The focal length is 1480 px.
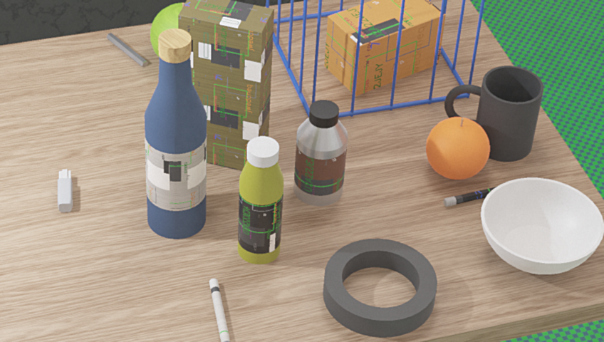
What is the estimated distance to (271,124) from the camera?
1.631 metres

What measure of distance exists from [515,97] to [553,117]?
4.548 feet

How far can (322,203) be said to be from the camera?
1535mm

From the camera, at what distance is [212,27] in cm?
145.4

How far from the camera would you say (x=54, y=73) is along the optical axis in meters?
1.678

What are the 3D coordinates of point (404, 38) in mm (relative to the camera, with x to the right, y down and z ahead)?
(116, -150, 1660)

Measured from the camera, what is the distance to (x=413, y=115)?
1654 millimetres

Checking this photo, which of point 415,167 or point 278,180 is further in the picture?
point 415,167

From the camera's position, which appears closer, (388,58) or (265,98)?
(265,98)

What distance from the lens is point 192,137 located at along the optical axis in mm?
1407

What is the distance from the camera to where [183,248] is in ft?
4.862

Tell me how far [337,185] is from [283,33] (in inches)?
11.63

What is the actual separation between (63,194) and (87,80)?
0.206 meters

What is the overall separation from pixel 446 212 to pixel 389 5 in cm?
27.8

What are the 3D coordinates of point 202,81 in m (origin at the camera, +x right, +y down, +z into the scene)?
(-0.101, -0.091, 1.504)

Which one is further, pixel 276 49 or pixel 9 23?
pixel 9 23

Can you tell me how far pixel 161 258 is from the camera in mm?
1469
